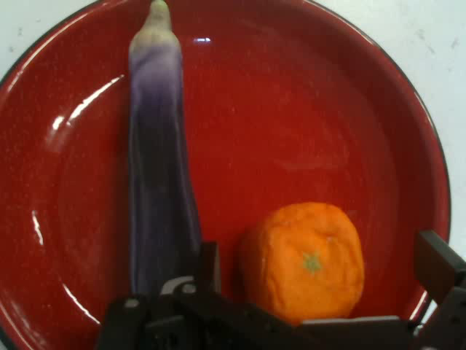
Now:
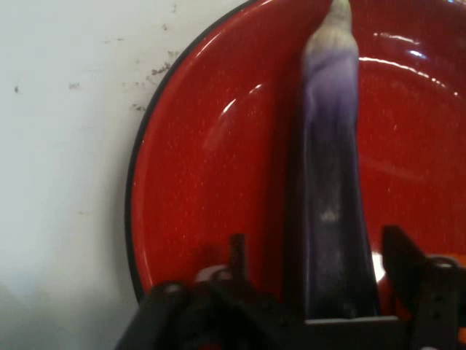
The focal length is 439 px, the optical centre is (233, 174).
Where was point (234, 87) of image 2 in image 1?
[77, 93]
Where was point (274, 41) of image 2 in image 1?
[108, 47]
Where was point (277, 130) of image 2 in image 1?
[123, 126]
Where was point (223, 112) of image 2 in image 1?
[70, 117]
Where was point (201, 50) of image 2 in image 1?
[28, 61]
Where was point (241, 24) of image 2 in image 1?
[68, 34]
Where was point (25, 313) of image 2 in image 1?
out of view
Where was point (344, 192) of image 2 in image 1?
[169, 168]
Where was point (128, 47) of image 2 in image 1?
out of view
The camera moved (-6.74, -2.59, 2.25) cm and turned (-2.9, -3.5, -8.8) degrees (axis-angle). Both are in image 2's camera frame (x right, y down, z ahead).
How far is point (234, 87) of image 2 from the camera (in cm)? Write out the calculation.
In image 1: (77, 93)
Lens distortion: small
With the camera's turn undone = (77, 93) rotated by (2.9, 3.5, 8.8) degrees = (121, 51)
Disparity in x = 121 − 234 = -113 px
Pixels from centre = 121 − 233 = -112 px
Depth = (focal length × move right − pixels from centre × move ahead) / disparity = (439 × (-6.74) − (-112) × 2.25) / (-113) = (-2958.86 − (-252)) / (-113) = -2706.86 / (-113) = 24.0 cm
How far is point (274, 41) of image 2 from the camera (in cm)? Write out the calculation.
In image 1: (108, 47)
Lens distortion: small
With the camera's turn undone = (108, 47) rotated by (2.9, 3.5, 8.8) degrees = (157, 9)
Disparity in x = 157 − 274 = -117 px
Pixels from centre = 157 − 233 = -76 px
Depth = (focal length × move right − pixels from centre × move ahead) / disparity = (439 × (-6.74) − (-76) × 2.25) / (-117) = (-2958.86 − (-171)) / (-117) = -2787.86 / (-117) = 23.8 cm
